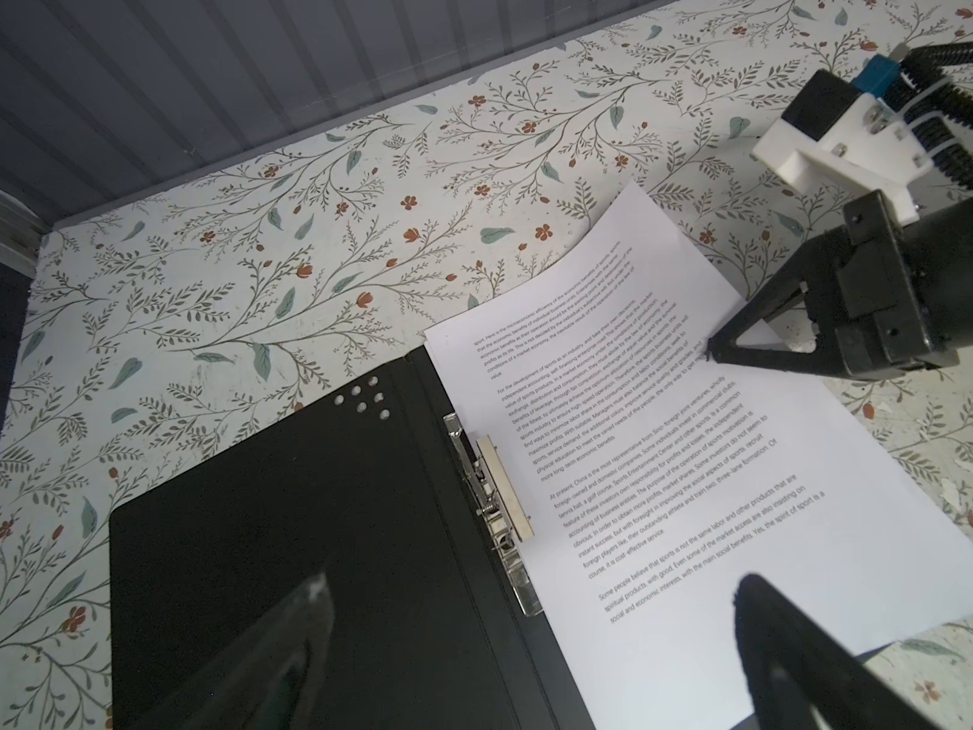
If the metal clip and the files swapped places, which way would the files have to move across the image, left or right?

Left.

Which of the two gets the smaller horizontal pixel coordinate, the metal clip or the files?

The metal clip.

